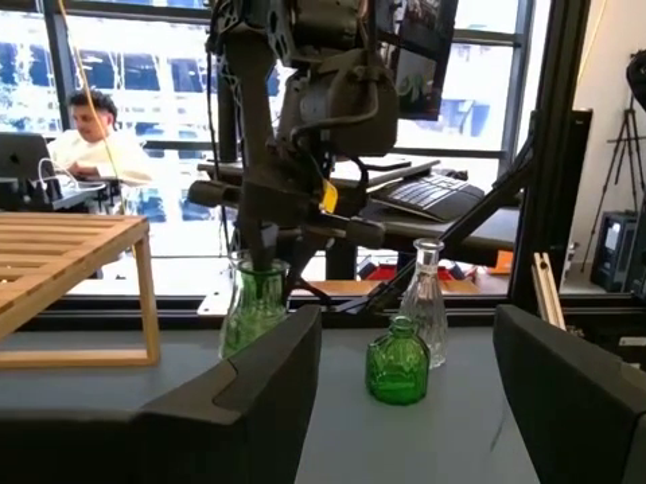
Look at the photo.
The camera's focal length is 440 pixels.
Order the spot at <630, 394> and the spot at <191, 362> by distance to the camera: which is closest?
the spot at <630, 394>
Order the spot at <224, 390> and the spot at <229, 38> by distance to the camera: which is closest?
the spot at <224, 390>
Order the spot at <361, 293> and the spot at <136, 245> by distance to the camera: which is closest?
the spot at <136, 245>
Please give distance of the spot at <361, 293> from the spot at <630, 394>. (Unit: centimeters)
63.6 centimeters
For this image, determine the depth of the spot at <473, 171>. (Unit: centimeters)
329.3 centimeters
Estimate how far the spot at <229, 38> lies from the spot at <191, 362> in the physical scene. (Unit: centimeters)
35.8 centimeters
